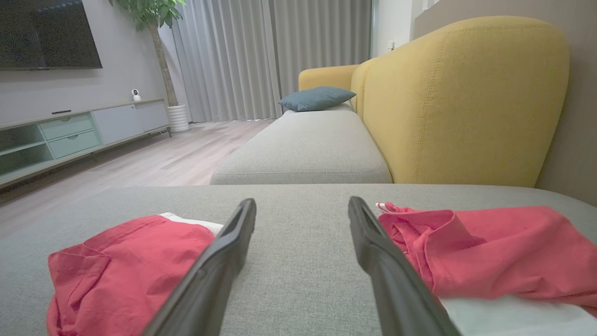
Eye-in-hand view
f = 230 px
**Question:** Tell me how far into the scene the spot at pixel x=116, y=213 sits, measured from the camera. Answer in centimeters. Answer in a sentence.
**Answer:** Seen from the camera, the spot at pixel x=116, y=213 lies at a depth of 42.2 cm.

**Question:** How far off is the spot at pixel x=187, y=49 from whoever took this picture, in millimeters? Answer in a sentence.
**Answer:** The spot at pixel x=187, y=49 lies at roughly 3605 mm from the camera.

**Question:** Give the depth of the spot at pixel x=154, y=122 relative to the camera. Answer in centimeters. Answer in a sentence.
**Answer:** The z-distance from the camera to the spot at pixel x=154, y=122 is 275.9 cm.

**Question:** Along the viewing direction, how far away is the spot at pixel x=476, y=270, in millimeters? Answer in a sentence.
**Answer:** From the viewpoint of this photo, the spot at pixel x=476, y=270 is 186 mm away.

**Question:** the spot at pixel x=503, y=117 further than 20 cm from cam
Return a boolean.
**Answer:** True

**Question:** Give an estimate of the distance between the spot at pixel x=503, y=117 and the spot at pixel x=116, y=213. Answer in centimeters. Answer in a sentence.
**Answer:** A string stretched from the spot at pixel x=503, y=117 to the spot at pixel x=116, y=213 would measure 79.0 cm.

